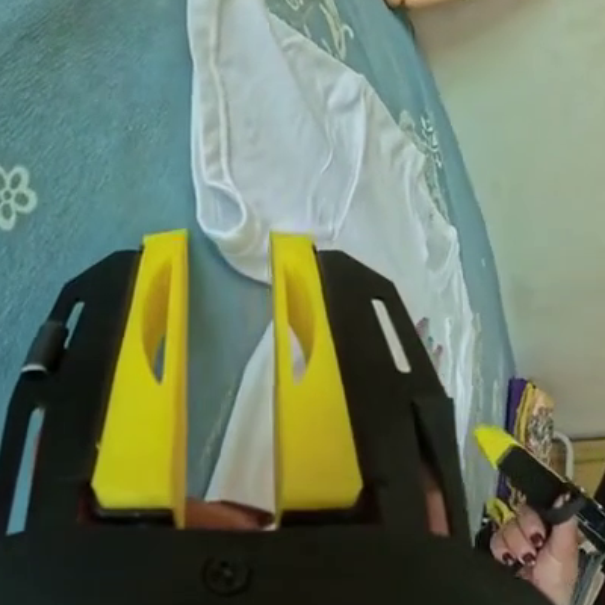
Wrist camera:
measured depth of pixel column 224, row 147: 31.5 cm.
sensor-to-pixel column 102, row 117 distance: 21.9 cm.
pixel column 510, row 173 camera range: 134.2 cm.
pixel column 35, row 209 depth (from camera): 18.2 cm.
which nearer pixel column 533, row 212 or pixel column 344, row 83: Pixel column 344, row 83.
